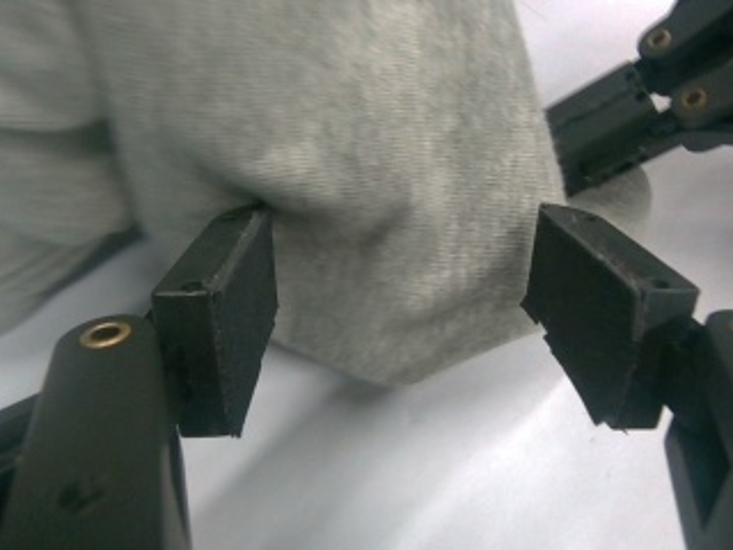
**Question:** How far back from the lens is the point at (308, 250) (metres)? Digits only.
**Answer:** 0.102

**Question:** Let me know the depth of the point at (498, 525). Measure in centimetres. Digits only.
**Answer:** 12.2

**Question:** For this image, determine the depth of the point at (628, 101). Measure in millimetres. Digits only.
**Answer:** 132

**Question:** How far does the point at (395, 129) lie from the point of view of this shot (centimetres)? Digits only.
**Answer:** 9.0

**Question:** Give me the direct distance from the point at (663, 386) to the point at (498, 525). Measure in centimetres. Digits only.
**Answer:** 6.8

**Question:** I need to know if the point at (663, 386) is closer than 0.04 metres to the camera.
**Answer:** No.

